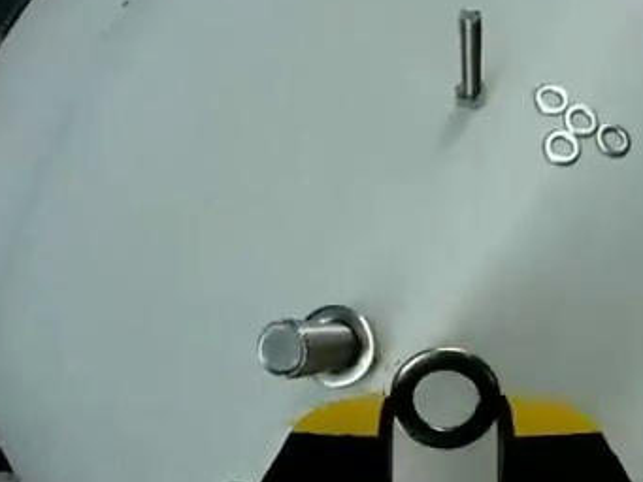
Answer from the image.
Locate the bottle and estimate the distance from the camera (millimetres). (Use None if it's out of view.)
None
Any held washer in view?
Yes
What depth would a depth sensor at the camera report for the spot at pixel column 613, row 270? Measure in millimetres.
145 mm
